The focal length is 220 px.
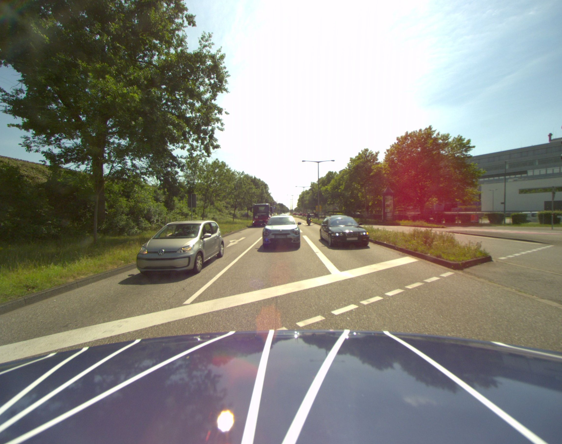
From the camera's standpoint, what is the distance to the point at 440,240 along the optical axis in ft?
28.2

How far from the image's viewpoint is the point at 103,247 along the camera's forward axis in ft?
34.4

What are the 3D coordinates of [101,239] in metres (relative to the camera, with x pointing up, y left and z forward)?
(-1.07, 11.09, 13.23)

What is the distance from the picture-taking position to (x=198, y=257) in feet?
20.7

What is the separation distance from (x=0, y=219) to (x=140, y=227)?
9.81 m

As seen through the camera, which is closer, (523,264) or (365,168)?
(523,264)

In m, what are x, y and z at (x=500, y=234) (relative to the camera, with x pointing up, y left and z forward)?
(-0.90, -15.73, 16.73)

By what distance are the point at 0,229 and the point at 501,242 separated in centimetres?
2320

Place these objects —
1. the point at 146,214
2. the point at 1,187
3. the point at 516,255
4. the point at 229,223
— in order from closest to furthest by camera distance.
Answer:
the point at 516,255 < the point at 1,187 < the point at 146,214 < the point at 229,223

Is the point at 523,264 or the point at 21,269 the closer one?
the point at 21,269

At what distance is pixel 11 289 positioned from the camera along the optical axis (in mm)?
4566

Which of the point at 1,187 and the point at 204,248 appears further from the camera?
the point at 1,187

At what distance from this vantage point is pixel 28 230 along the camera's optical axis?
886cm

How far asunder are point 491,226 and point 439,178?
12.8 m

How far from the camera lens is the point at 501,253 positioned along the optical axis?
9.21 metres

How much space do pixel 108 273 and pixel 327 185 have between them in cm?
6555

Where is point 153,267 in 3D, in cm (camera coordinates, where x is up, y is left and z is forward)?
(-114, 320, 542)

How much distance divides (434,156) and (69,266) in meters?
43.3

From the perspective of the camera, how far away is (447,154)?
34.7 metres

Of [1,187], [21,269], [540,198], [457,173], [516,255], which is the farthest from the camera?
[540,198]

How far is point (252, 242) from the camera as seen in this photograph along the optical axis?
552 inches

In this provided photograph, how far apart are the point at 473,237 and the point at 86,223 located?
1014 inches

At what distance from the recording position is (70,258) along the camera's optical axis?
7.97 m
